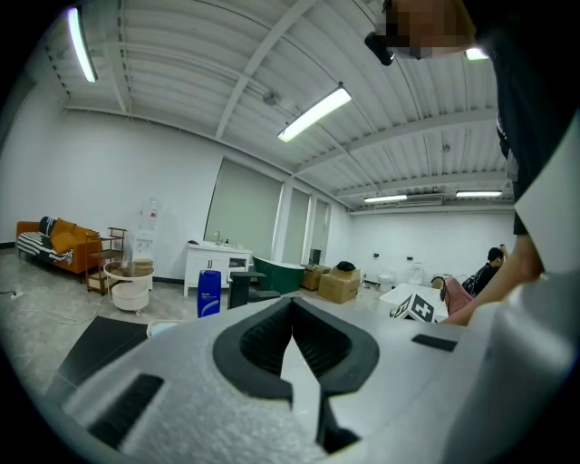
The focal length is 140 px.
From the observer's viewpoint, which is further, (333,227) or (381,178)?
(333,227)

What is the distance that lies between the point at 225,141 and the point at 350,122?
2.261 meters

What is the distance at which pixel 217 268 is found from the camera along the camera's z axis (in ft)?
6.441

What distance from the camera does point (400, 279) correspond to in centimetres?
344.8

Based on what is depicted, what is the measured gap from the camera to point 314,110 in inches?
50.59

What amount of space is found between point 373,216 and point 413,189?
1.651m

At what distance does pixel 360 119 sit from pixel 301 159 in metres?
1.593

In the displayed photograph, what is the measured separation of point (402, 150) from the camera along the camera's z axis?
1.868 metres

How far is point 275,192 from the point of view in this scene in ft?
11.101

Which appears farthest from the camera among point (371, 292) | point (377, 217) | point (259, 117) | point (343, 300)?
point (377, 217)

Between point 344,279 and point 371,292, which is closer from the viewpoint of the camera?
point 344,279

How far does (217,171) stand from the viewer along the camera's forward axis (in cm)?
245.1

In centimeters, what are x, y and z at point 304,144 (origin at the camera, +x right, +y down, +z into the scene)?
(28.2, -171.7, 243.1)

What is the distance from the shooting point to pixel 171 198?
1945mm

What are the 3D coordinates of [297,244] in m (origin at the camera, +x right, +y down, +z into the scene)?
(0.199, 0.366, 3.833)

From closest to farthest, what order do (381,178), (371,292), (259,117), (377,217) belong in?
(259,117)
(381,178)
(371,292)
(377,217)

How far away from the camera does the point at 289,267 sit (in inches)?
108.50

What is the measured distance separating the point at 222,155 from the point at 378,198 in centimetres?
398.1

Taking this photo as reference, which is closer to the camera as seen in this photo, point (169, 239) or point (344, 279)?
point (169, 239)

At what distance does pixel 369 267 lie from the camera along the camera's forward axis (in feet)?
14.077

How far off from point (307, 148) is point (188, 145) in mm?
2386

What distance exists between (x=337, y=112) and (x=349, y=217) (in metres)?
4.152

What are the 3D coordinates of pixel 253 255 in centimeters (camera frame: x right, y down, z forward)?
(-85.6, 54.7, 305.0)
